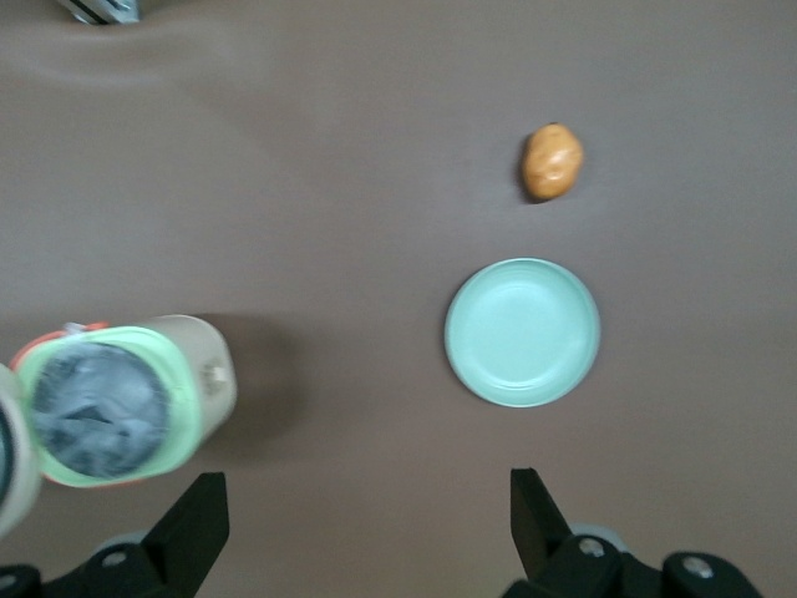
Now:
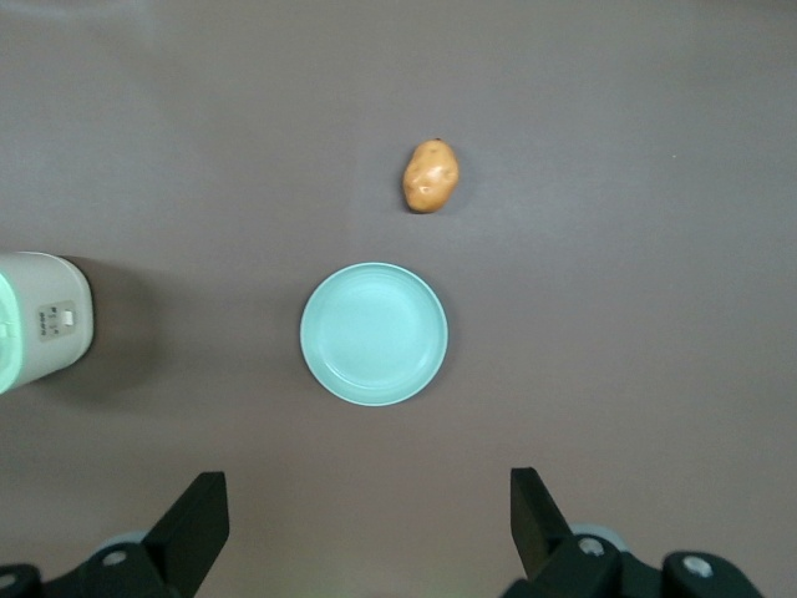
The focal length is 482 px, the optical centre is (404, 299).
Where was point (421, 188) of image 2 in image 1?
[550, 174]
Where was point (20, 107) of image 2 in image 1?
[131, 176]
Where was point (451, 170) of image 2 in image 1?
[576, 150]
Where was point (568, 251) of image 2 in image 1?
[700, 210]
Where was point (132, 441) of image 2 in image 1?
[290, 490]
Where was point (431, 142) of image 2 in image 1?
[549, 127]
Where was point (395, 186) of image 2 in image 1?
[514, 178]
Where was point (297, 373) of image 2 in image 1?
[446, 388]
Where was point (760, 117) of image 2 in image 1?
out of view
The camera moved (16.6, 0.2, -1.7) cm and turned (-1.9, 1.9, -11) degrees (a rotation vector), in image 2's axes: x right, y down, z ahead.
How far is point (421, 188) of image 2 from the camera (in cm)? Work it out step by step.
Same point in image 1: (550, 174)
Lens distortion: small
With the camera's turn undone = (550, 174) rotated by (1.9, -1.9, 11) degrees = (556, 187)
Parallax in x = 556 - 421 = 135 px
Pixels from centre = 556 - 404 = 152 px
Depth = (focal length * move right - pixels from centre * move ahead) / parallax = (482 * 16.6 - 152 * (-1.7)) / 135 = (8001.2 - (-258.4)) / 135 = 8259.6 / 135 = 61.2 cm
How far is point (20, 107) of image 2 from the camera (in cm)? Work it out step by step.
Same point in image 1: (131, 176)
Lens distortion: small
With the camera's turn undone = (131, 176) rotated by (1.9, -1.9, 11) degrees = (138, 103)
Parallax in x = 138 - 20 = 118 px
Pixels from centre = 138 - 404 = -266 px
Depth = (focal length * move right - pixels from centre * move ahead) / parallax = (482 * 16.6 - (-266) * (-1.7)) / 118 = (8001.2 - 452.2) / 118 = 7549 / 118 = 64.0 cm
